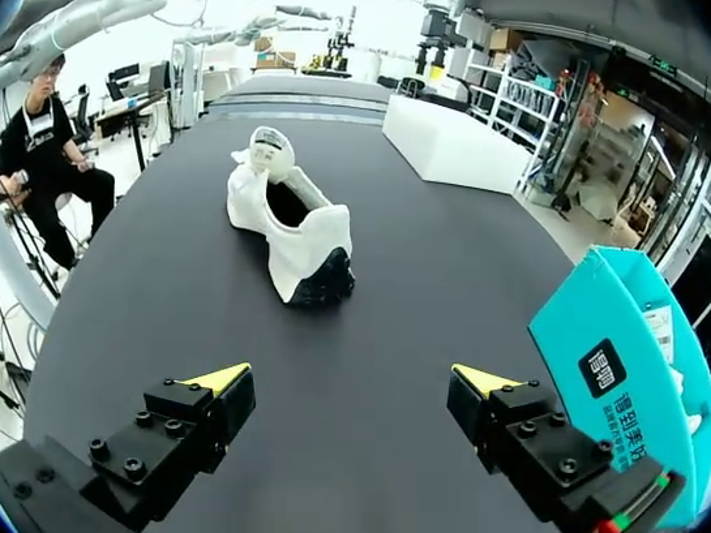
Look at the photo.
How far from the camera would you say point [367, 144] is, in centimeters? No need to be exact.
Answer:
75
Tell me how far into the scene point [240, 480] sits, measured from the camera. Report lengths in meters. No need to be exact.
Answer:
0.16
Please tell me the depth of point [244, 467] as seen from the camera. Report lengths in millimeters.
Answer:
171
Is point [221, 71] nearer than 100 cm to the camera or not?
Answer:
Nope.
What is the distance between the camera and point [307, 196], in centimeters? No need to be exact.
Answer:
33
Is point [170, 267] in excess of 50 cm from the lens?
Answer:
Nope.
